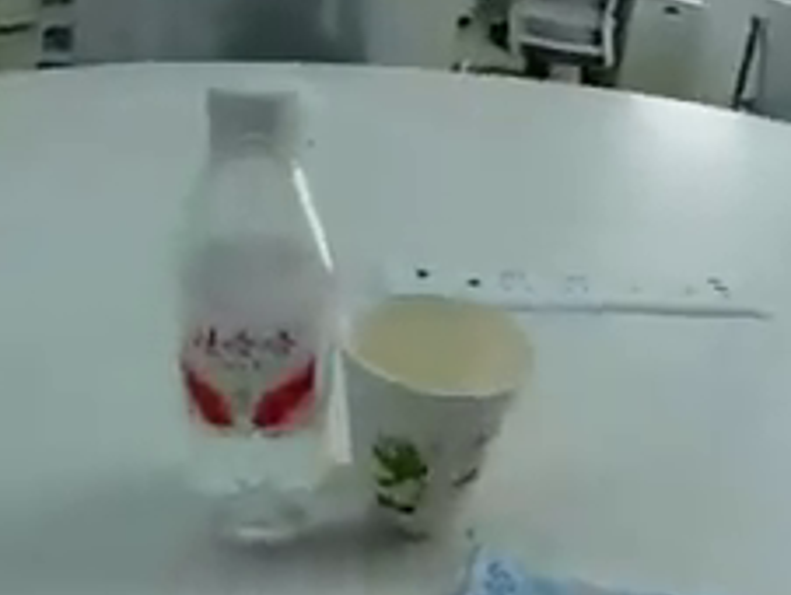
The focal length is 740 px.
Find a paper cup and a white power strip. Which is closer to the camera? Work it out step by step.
Paper cup: pixel (435, 421), depth ≈ 25.7 cm
White power strip: pixel (537, 292), depth ≈ 47.3 cm
Compare the depths: 25.7 < 47.3
Answer: paper cup
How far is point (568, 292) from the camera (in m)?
0.478
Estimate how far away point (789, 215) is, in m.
0.676
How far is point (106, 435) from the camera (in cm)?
32.7
